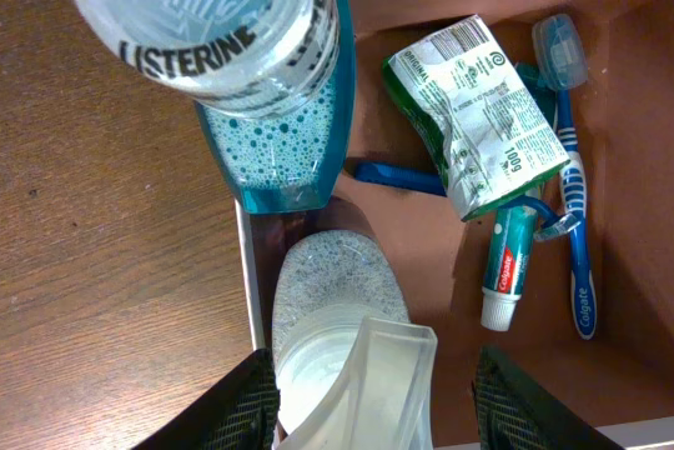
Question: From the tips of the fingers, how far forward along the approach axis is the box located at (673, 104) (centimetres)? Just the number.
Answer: 12.4

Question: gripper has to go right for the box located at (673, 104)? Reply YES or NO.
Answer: YES

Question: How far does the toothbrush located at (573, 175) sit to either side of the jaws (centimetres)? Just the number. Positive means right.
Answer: +10.8

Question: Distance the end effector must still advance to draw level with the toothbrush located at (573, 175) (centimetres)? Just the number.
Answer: 14.2

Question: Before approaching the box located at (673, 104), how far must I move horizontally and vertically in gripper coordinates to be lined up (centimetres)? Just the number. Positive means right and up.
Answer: [+13.9, +4.0]

